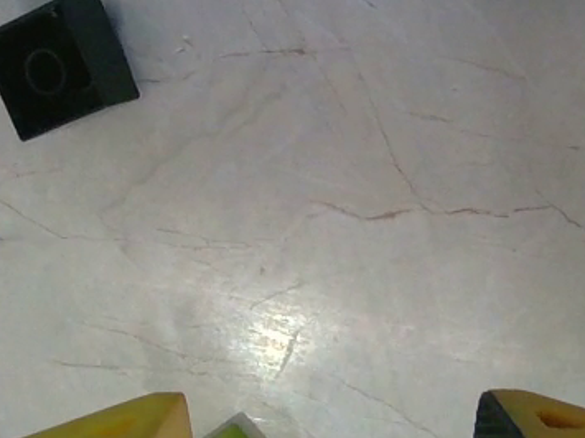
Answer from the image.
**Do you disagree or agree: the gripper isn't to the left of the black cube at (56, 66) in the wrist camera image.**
agree

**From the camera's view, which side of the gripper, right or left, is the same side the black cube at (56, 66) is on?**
left

